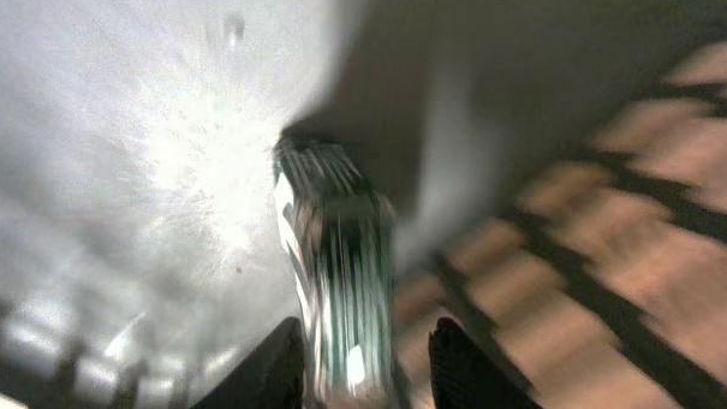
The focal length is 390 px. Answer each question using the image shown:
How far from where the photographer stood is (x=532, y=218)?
15.0 cm

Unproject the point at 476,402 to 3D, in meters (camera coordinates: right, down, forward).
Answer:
(0.018, 0.031, 0.061)

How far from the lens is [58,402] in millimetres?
180

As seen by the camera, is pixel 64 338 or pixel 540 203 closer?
pixel 540 203

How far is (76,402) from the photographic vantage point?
0.184 meters

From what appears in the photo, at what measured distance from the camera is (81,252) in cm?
16.4

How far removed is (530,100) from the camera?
159 millimetres

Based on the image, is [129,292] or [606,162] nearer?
[606,162]

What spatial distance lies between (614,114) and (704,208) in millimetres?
59

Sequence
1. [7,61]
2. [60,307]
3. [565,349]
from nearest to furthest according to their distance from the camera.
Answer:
[565,349] → [7,61] → [60,307]

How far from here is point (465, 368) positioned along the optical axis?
0.230 feet

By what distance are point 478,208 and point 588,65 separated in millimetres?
72

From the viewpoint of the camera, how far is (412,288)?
0.545 ft

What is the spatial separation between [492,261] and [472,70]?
0.074 metres

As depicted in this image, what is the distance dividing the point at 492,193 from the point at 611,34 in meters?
0.077

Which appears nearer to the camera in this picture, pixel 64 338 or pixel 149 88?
pixel 149 88

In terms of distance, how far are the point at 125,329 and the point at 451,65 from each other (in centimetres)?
18.6

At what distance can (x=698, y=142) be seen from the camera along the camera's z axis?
4.94 inches

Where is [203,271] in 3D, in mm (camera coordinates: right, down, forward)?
(-72, 30, 175)

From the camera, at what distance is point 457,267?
0.517 feet

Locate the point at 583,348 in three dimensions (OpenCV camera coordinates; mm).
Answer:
(61, 40, 107)

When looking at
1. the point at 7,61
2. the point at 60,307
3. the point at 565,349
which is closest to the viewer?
the point at 565,349

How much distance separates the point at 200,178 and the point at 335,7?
84 mm
